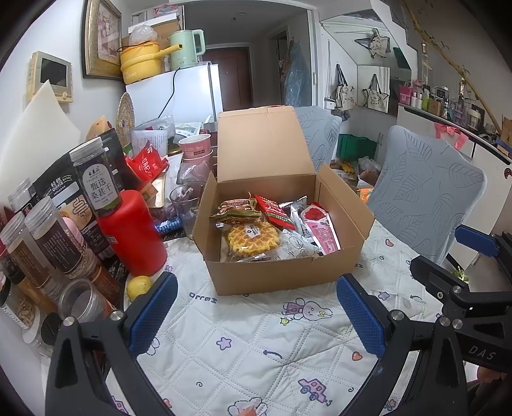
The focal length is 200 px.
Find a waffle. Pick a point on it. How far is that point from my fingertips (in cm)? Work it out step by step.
Where the fingertips would meet: pixel (254, 267), depth ≈ 13.1 cm
Waffle: pixel (244, 246), depth ≈ 29.9 cm
Ahead = object depth - fingertip depth = 29.9 - 13.1 = 16.8 cm
Right of the fingertips ≈ -1.6 cm
Down from the fingertips ≈ 1.1 cm
Distance = √(ahead² + right² + down²) = √(16.8² + (-1.6)² + 1.1²) = 16.9 cm
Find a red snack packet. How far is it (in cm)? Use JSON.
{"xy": [276, 215], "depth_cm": 35.5}
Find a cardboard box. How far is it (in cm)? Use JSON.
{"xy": [264, 156], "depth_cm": 45.5}
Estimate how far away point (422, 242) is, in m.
0.486
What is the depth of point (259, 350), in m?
0.221
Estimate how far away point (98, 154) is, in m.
0.204
